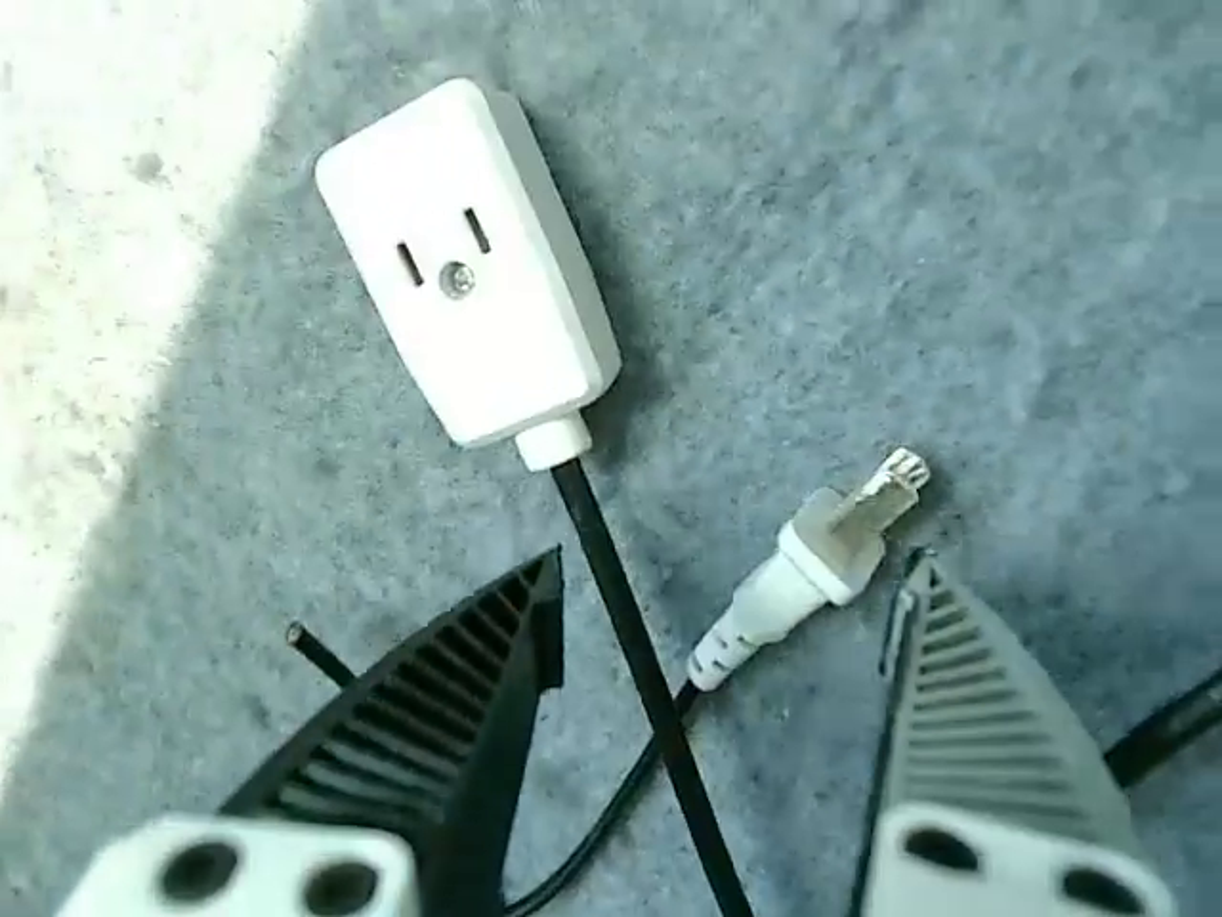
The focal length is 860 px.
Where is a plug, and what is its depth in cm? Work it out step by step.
Pixel: (443, 199)
Opposite edges: (400, 109), (569, 458)
Apparent size = √((569 - 400)² + (458 - 109)²) = 388 px
Actual size ≈ 5.7 cm
Depth = focal length × actual size / apparent size = 860 × 5.7 / 388 = 12.6 cm
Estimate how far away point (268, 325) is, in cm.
16.4
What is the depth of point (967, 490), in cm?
14.0
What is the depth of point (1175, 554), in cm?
13.5
